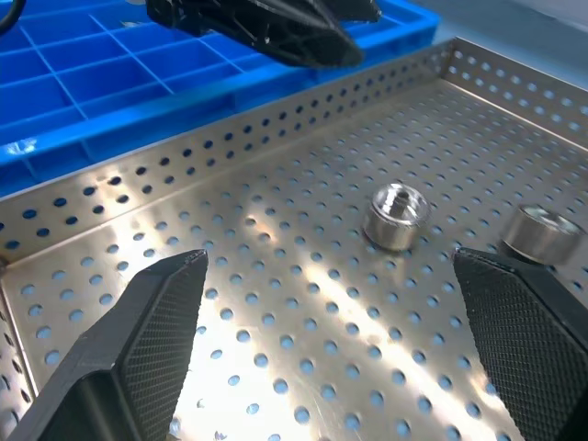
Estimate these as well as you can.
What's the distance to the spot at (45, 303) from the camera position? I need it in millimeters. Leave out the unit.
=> 200
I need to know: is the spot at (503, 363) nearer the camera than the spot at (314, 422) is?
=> Yes
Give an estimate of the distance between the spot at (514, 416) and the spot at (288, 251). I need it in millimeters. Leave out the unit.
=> 164
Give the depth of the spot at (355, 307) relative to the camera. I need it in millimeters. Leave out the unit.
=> 206
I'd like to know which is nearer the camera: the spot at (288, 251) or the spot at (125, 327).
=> spot at (125, 327)
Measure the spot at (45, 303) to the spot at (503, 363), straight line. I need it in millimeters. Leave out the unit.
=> 219
